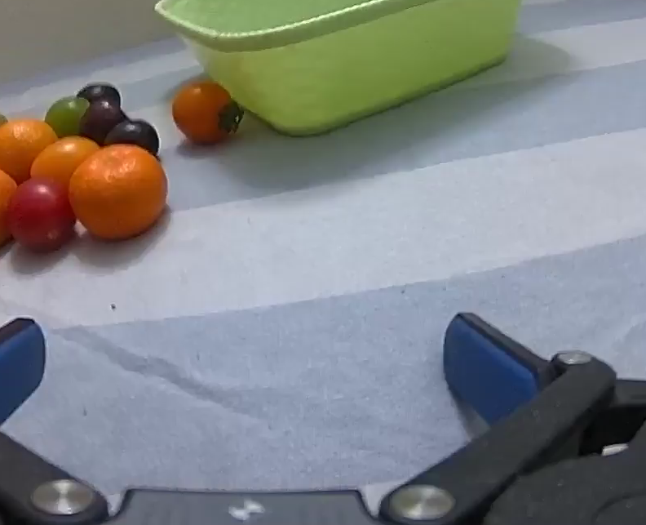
Input: depth of point column 560, row 356
Measure in inches. Answer in JSON.
Output: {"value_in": 3.8}
Input: How far away does point column 232, row 464 sit from the point where this was shot? Measure in inches. Answer in JSON.
Output: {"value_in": 5.4}
Input: What distance is point column 267, row 481 from the camera at? Measure in inches. Answer in JSON.
Output: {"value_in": 5.3}
Input: Depth comparison between point column 271, row 209 and point column 504, row 298: which is farther? Answer in JSON.
Output: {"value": "point column 271, row 209"}
Input: For this image, determine the depth of point column 446, row 266. Measure in inches. Answer in JSON.
Output: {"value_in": 7.0}
Input: Depth reading at point column 508, row 213? Measure in inches. Answer in JSON.
Output: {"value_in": 7.5}
